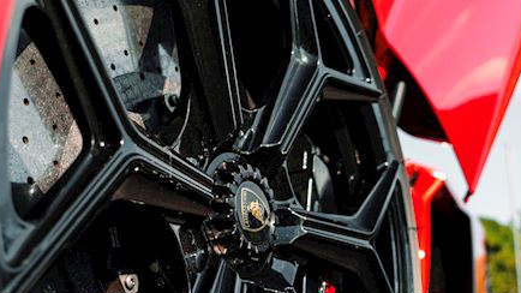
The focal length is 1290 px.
Camera-to-wheel center cap seen at column 241, row 214 range? [inches]
34.7 in
Need to know how long the wheel center cap seen at column 241, row 214 is before moving on. [inches]
3.0 in
